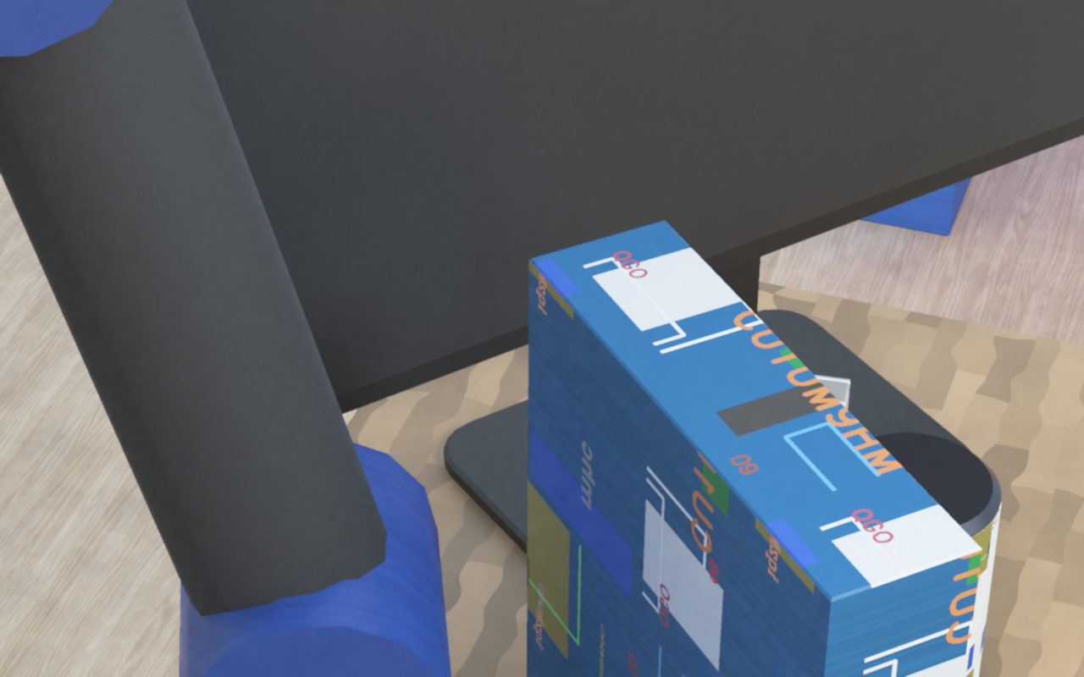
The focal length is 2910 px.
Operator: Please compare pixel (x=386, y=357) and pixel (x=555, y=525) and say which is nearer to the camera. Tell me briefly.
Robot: Looking at pixel (x=386, y=357) and pixel (x=555, y=525), what sits nearer the lens is pixel (x=555, y=525).
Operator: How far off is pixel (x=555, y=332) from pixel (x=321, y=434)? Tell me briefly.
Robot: The actual distance between pixel (x=321, y=434) and pixel (x=555, y=332) is close to 0.098 metres.
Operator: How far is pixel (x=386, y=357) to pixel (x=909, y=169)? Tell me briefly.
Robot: The straight-line distance between pixel (x=386, y=357) and pixel (x=909, y=169) is 0.284 metres.
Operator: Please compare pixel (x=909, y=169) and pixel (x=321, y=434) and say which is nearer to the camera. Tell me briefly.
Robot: Looking at pixel (x=909, y=169) and pixel (x=321, y=434), the camera sits closer to pixel (x=321, y=434).
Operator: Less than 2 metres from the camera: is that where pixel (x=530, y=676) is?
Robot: Yes
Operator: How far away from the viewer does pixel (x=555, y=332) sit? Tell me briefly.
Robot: The camera is separated from pixel (x=555, y=332) by 1.004 metres.
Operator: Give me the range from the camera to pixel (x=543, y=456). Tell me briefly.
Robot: The camera is separated from pixel (x=543, y=456) by 1.046 metres.
